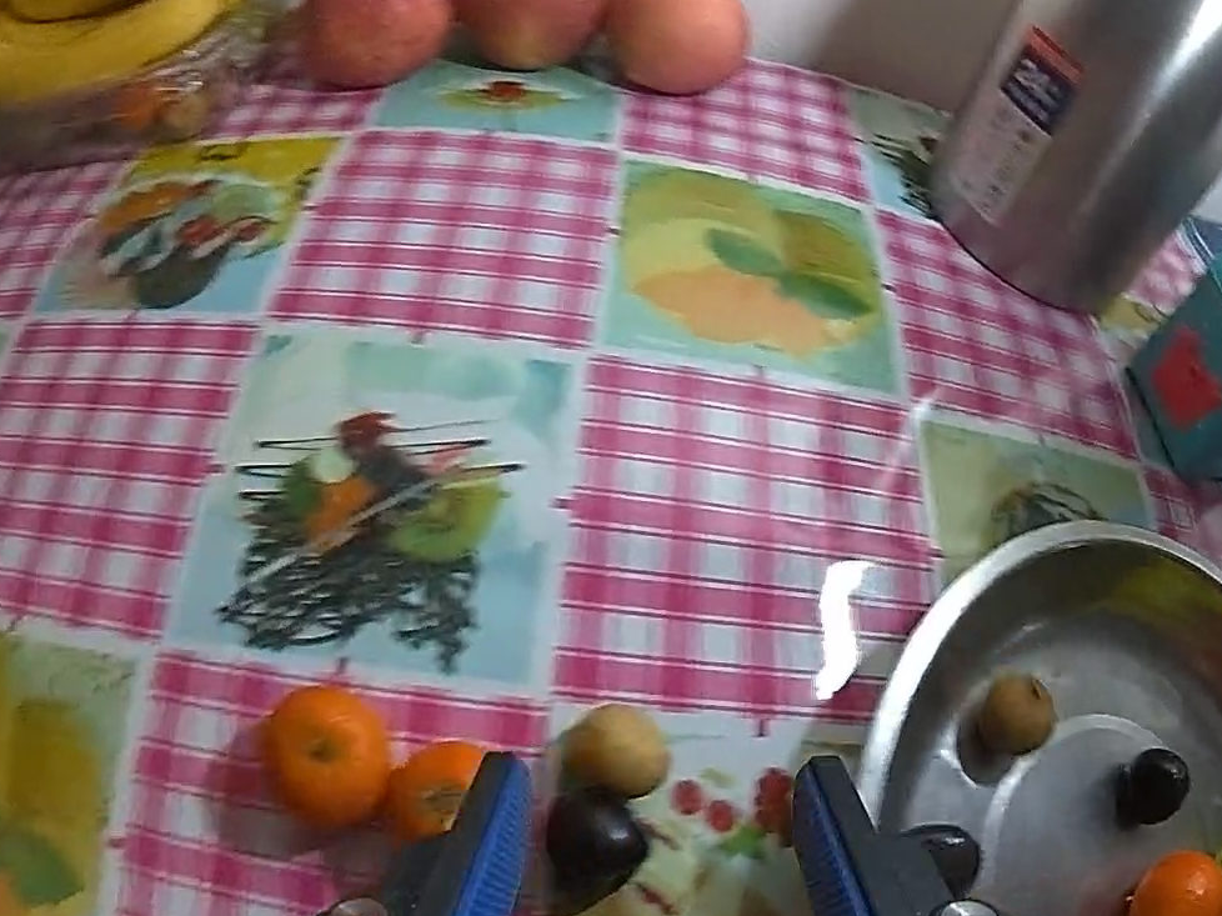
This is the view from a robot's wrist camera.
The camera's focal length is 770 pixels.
Query: Using only one horizontal arrow key, which one, left or right, walks a crosshair from the dark fruit at (592, 841) onto the steel thermos jug at (1130, 91)?
Result: right
Query: From the viewpoint of someone looking out from the camera, is the steel thermos jug at (1130, 91) on their left or right?
Result: right
